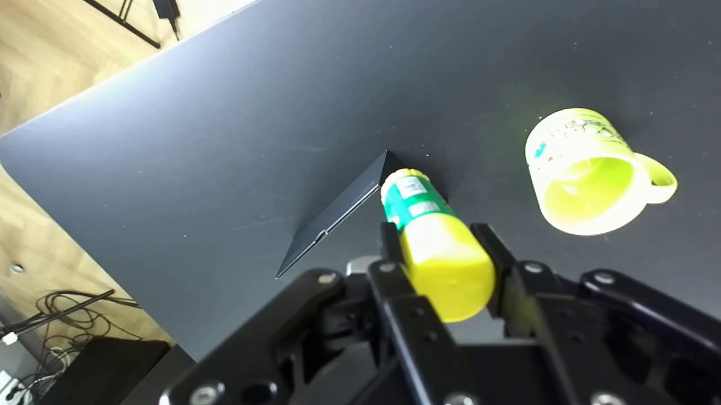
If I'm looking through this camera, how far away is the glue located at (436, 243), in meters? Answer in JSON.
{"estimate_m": 0.144}
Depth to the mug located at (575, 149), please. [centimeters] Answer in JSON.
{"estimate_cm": 35.0}
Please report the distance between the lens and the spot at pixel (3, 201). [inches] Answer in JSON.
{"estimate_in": 85.0}
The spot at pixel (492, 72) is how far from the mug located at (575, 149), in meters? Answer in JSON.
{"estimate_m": 0.112}
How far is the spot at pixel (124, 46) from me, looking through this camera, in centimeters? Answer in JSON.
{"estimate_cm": 138.0}
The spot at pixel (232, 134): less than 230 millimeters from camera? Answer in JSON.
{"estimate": false}
